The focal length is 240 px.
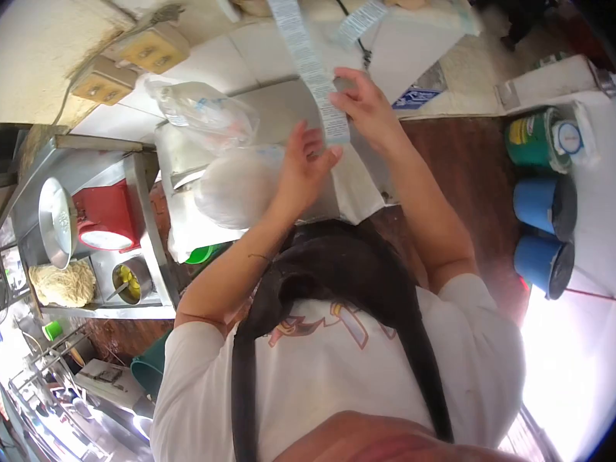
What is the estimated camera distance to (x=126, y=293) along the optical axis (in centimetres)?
69.2

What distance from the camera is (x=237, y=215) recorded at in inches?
12.58

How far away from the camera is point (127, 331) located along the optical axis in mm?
1803

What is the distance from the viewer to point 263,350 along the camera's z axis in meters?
0.222

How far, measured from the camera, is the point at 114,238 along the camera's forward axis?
589 mm

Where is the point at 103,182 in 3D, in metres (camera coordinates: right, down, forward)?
(-0.793, -0.197, 0.656)

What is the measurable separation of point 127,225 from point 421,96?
1442 millimetres

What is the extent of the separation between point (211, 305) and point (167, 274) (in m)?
0.538

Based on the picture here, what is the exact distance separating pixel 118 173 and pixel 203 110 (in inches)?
24.78

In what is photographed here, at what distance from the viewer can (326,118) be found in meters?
0.334

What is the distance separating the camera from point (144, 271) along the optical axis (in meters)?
0.803

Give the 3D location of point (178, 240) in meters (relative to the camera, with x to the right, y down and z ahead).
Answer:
(-0.412, 0.030, 0.677)

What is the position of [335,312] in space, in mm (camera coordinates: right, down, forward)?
(31, 90, 252)

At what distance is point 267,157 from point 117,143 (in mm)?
622

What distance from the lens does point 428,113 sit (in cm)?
134.4

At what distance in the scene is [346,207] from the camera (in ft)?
2.192
